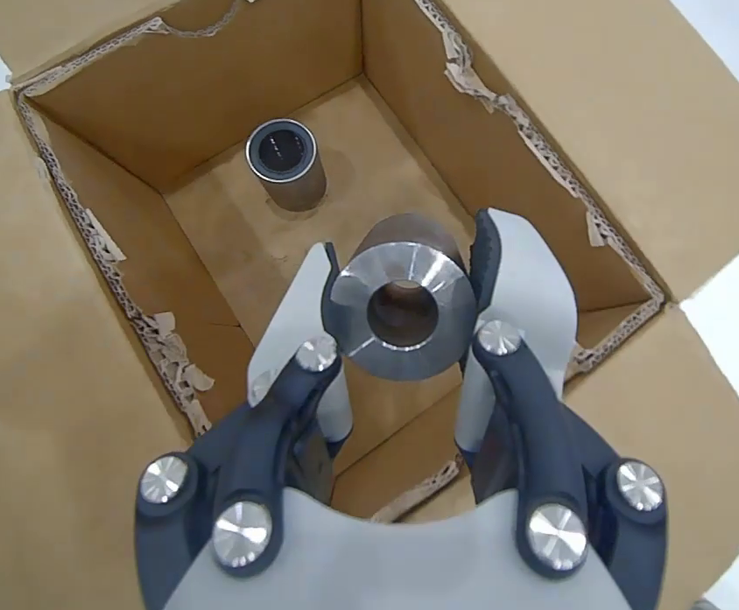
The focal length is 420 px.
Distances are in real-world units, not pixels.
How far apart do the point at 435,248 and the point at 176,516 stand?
70 mm

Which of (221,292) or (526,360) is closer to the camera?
(526,360)

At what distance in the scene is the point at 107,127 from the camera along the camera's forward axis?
0.277 metres

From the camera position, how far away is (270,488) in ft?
0.234

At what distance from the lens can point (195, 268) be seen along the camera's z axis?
0.337m

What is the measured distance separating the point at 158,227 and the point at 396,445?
0.772 ft

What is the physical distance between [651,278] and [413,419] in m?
0.211

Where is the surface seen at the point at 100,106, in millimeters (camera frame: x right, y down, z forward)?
(-171, -124, 259)

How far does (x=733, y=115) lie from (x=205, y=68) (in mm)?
338

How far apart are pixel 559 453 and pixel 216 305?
30.1cm

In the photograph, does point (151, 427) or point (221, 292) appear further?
point (221, 292)

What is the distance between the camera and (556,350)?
0.085 metres

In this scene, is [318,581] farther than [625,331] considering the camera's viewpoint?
No

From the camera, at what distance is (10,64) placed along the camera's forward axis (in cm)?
21.9

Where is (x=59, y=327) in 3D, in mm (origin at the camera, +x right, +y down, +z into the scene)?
(-145, 10, 207)

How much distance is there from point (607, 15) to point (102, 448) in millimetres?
349

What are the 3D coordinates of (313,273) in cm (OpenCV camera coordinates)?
(-1.5, -0.8, 10.6)

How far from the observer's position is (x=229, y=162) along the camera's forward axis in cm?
37.3

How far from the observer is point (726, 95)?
0.653ft

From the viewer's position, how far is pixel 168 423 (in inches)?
8.00

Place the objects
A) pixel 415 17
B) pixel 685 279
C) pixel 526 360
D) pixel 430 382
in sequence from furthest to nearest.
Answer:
pixel 430 382
pixel 415 17
pixel 685 279
pixel 526 360

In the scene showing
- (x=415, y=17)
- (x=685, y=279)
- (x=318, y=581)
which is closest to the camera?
(x=318, y=581)

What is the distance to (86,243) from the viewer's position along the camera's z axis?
0.715 ft
